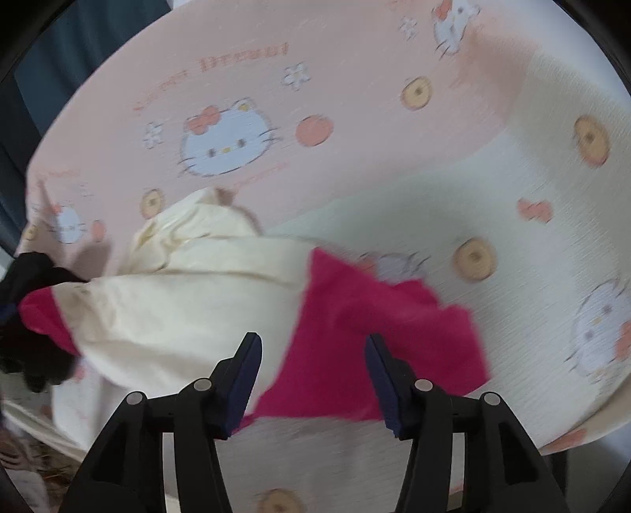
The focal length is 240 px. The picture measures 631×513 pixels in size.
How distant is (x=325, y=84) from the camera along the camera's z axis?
331 millimetres

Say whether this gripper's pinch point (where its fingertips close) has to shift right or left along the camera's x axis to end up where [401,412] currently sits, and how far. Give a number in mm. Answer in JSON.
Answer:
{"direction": "right", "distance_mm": 28}

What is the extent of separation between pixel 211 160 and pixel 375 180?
289 mm

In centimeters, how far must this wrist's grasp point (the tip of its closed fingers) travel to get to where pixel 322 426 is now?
12.0

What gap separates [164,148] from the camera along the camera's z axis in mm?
356

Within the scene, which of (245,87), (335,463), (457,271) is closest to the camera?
(335,463)

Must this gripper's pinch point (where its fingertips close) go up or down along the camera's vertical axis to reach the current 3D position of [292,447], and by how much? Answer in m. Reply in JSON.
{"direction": "down", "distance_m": 0.131}

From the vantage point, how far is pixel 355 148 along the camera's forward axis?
360 mm

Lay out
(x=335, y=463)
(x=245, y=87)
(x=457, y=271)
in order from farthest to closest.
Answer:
1. (x=245, y=87)
2. (x=457, y=271)
3. (x=335, y=463)

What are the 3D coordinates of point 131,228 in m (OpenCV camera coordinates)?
(-0.402, -0.088, 0.411)

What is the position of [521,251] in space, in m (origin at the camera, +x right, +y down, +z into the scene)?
(0.243, -0.021, 0.208)

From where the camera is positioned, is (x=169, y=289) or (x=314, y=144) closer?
(x=169, y=289)

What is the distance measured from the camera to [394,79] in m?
0.31

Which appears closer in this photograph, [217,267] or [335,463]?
[335,463]

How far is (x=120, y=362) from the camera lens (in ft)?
0.79

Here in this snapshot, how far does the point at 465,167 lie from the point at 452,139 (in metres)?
0.06

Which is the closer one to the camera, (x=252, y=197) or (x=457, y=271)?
(x=457, y=271)

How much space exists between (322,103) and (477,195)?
0.958 feet

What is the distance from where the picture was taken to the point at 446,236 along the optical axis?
256mm

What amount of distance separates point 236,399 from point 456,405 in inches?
3.09

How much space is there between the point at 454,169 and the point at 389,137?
123mm

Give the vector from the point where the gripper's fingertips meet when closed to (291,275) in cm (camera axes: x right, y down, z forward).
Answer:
(-2.7, -3.0, 12.2)

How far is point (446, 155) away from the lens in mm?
306

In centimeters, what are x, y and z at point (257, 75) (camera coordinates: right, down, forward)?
(-10.2, -33.9, 31.4)

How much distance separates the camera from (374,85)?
0.33 meters

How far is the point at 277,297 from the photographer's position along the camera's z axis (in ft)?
0.81

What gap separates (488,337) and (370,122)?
36.9 centimetres
